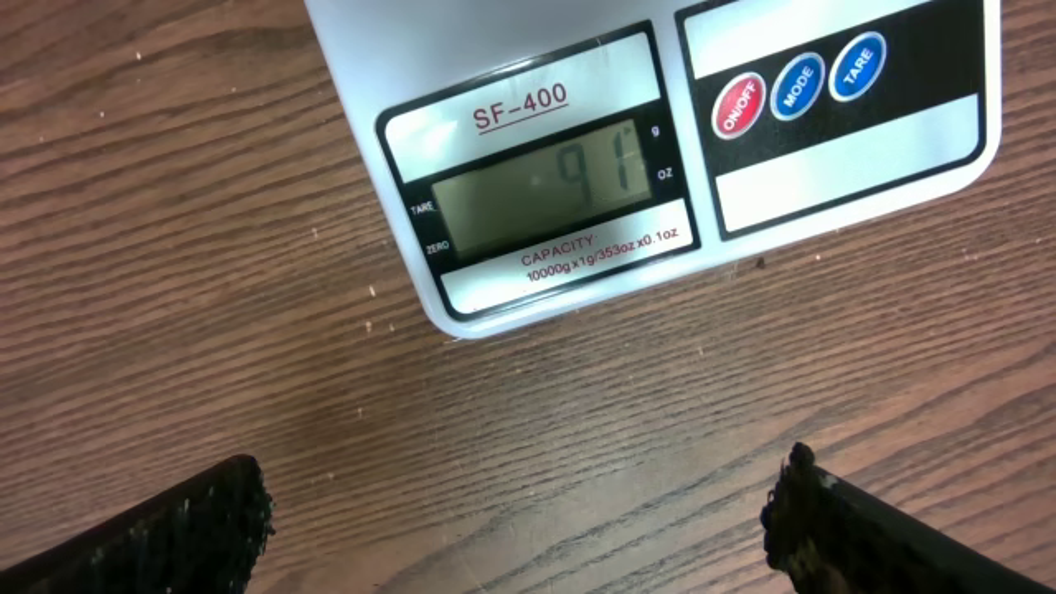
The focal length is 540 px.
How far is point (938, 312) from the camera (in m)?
0.158
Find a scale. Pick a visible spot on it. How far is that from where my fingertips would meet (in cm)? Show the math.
Where the fingertips would meet: at (525, 488), depth ≈ 9.5 cm
Scale: at (614, 142), depth ≈ 13.0 cm
Ahead = object depth - fingertip depth = 13.0 - 9.5 = 3.5 cm
Right of the fingertips ≈ 2.1 cm
Down from the fingertips ≈ -7.2 cm
Distance = sqrt(ahead^2 + right^2 + down^2) = sqrt(3.5^2 + 2.1^2 + (-7.2)^2) = 8.3 cm
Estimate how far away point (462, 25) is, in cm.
12.0
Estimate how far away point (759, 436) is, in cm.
16.6
